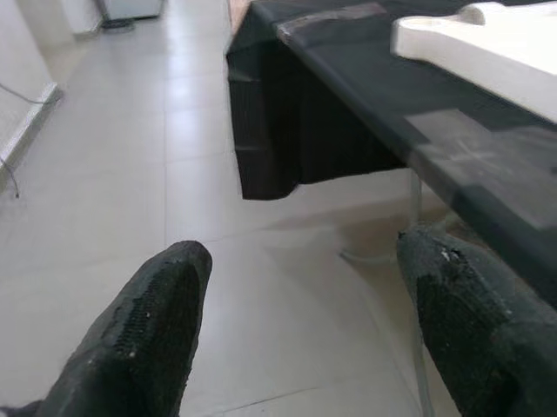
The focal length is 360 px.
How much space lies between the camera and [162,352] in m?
0.068

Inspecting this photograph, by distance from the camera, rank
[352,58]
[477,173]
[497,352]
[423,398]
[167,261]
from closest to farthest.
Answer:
[497,352] → [167,261] → [477,173] → [352,58] → [423,398]

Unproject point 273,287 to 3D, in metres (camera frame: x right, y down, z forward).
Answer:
(-0.026, 0.211, 0.956)

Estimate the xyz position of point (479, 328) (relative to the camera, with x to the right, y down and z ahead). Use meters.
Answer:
(0.036, 0.022, 0.065)

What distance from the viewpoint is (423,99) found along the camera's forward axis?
0.334 metres

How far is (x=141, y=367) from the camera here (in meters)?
0.062

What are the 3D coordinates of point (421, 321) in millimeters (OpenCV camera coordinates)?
(34, 27, 86)

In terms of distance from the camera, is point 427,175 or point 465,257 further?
point 427,175

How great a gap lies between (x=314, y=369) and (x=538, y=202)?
706 mm

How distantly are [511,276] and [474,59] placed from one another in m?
0.341

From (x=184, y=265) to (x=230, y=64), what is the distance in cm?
74.2

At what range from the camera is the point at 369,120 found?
335 millimetres

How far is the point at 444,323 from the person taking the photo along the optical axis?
0.076 meters

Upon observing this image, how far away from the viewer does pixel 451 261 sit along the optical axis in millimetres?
76

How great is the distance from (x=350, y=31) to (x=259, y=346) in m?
0.695

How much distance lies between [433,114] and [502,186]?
0.101 meters

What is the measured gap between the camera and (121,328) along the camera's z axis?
6.4cm

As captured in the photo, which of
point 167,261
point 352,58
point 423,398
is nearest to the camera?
point 167,261

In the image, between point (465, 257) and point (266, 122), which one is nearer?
point (465, 257)

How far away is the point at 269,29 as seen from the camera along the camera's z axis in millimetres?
607

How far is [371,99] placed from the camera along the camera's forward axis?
346mm

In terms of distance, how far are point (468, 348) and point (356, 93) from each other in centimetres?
33.1

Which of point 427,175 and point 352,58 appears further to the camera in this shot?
point 352,58
